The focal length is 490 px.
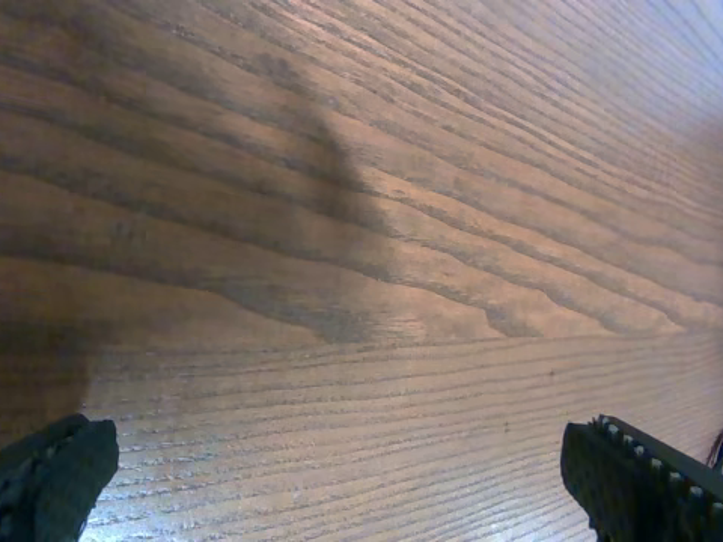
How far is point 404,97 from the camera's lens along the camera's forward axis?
17.0 cm

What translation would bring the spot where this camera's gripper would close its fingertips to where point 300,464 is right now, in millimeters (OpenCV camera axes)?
(-13, 22, 45)

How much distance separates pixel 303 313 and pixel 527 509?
5.60 inches

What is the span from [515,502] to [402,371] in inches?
3.48

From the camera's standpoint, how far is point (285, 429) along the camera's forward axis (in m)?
0.14

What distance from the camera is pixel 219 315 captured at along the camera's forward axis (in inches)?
4.95

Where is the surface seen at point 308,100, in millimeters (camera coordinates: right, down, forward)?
(-16, -51, 145)

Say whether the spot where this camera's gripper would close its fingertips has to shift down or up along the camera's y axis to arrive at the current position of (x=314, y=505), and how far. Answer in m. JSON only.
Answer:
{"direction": "down", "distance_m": 0.035}

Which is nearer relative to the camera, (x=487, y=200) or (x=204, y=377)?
(x=204, y=377)

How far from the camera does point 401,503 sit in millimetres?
164

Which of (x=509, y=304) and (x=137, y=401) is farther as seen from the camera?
(x=509, y=304)

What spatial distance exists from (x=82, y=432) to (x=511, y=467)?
0.17 metres

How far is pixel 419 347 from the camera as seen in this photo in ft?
0.56

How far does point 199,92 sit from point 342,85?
4.8cm

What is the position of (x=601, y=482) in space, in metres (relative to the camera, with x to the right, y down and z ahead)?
(0.040, 0.036, 0.083)

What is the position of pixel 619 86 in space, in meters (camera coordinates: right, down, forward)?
(0.144, -0.103, 0.276)

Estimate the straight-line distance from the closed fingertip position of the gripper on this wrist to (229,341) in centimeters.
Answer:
4.7

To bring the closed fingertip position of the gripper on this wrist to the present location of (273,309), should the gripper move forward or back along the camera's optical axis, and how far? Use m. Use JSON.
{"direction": "forward", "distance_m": 0.041}

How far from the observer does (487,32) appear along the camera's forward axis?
0.661ft

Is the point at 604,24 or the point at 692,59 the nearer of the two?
the point at 604,24

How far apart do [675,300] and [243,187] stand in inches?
11.81

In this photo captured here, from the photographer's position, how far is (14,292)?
3.84 inches

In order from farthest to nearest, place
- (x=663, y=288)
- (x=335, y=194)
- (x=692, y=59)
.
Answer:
1. (x=692, y=59)
2. (x=663, y=288)
3. (x=335, y=194)

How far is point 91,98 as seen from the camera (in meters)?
0.11

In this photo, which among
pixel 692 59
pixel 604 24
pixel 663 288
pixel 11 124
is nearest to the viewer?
pixel 11 124

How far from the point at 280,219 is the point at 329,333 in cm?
3.7

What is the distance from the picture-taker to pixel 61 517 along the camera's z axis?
0.08 m
